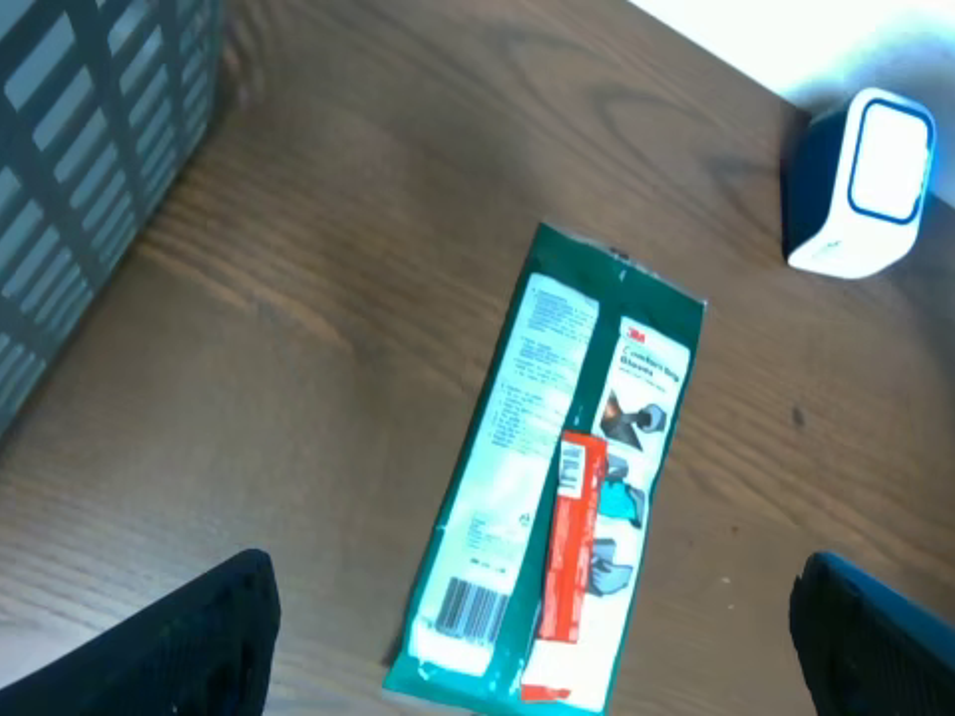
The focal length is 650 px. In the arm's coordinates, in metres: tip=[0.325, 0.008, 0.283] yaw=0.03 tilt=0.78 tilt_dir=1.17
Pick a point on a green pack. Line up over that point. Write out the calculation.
Green pack: pixel (601, 327)
Where the gripper would land: (324, 532)
Offset right in the image ≈ 0.167 m
Offset up in the image ≈ 0.134 m
Image right, in the arm's axes = (cos(yaw), sin(yaw)) = (cos(0.03), sin(0.03)) = (1.000, 0.030)
Image up, in the arm's axes = (-sin(yaw), cos(yaw)) = (-0.030, 1.000)
Move = offset right × image right + offset up × image up = 0.167 × (1.000, 0.030) + 0.134 × (-0.030, 1.000) = (0.163, 0.139) m
New position = tip + move = (0.325, 0.008) + (0.163, 0.139) = (0.488, 0.147) m
Length of the move = √(0.163² + 0.139²) = 0.214 m
Lined up before the move (within 0.02 m)? 0.214 ≥ 0.02, so no
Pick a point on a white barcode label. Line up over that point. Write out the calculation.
White barcode label: pixel (474, 605)
Where the gripper would land: (324, 532)
Offset right in the image ≈ 0.084 m
Offset up in the image ≈ -0.040 m
Image right, in the arm's axes = (cos(yaw), sin(yaw)) = (cos(0.03), sin(0.03)) = (1.000, 0.030)
Image up, in the arm's axes = (-sin(yaw), cos(yaw)) = (-0.030, 1.000)
Move = offset right × image right + offset up × image up = 0.084 × (1.000, 0.030) + (-0.040) × (-0.030, 1.000) = (0.085, -0.037) m
New position = tip + move = (0.325, 0.008) + (0.085, -0.037) = (0.410, -0.029) m
Length of the move = √(0.085² + (-0.037)²) = 0.093 m
Lined up before the move (within 0.02 m)? 0.093 ≥ 0.02, so no
